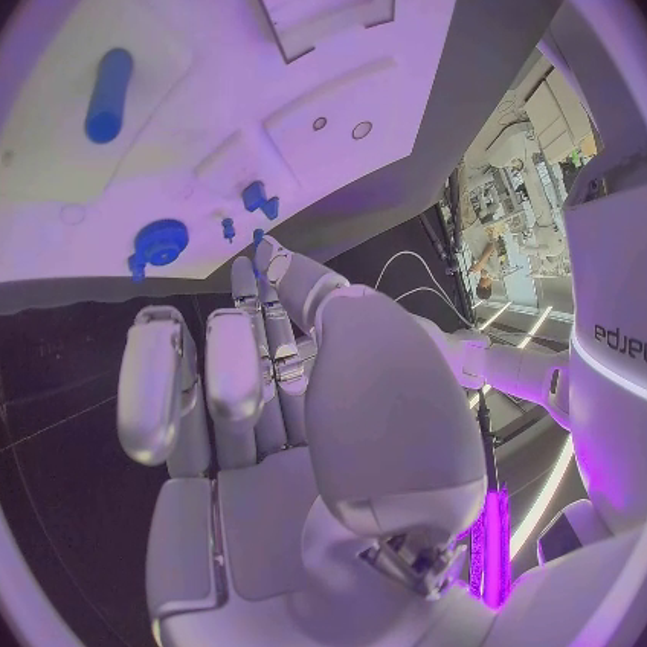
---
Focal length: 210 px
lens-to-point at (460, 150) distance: 28 centimeters.
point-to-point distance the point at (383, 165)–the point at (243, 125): 22 centimeters.
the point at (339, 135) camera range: 17 centimeters.
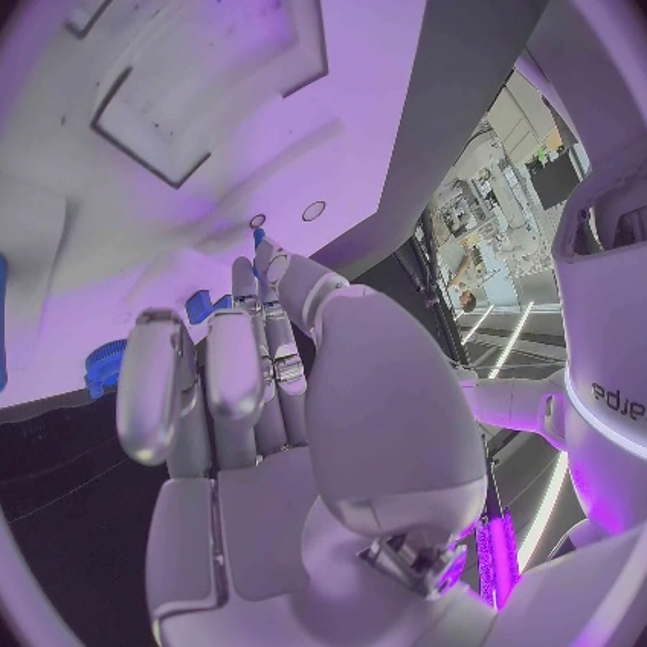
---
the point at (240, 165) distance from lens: 9 centimeters.
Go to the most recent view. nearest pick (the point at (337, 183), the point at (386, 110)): The point at (386, 110).
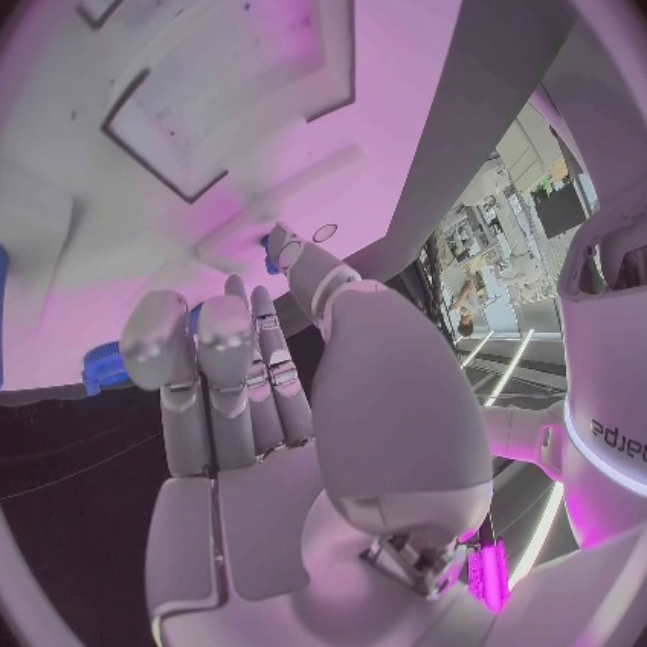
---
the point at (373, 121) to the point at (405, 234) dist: 24 centimeters.
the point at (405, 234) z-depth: 31 centimeters.
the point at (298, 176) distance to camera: 10 centimeters.
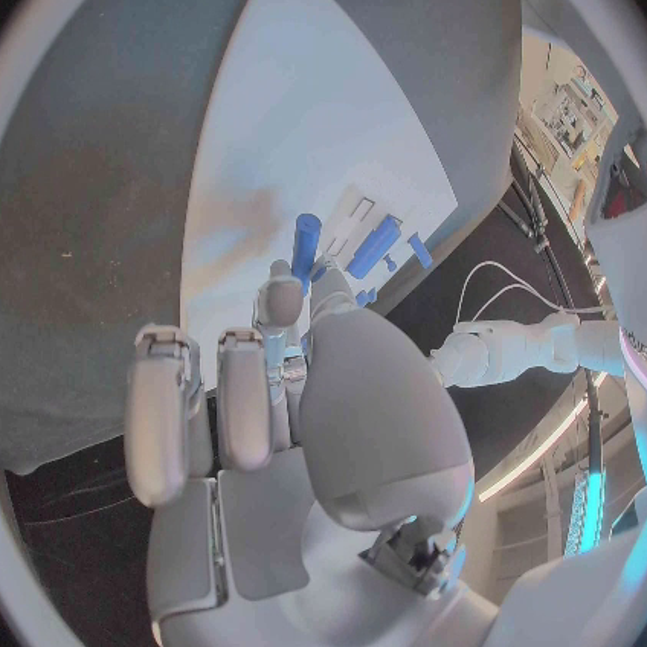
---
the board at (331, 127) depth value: 10 centimeters.
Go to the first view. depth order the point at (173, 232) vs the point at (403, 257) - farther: The point at (403, 257).
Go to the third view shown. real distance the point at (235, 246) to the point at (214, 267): 2 centimeters.
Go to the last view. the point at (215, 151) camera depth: 8 centimeters.
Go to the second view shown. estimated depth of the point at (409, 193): 26 centimeters.
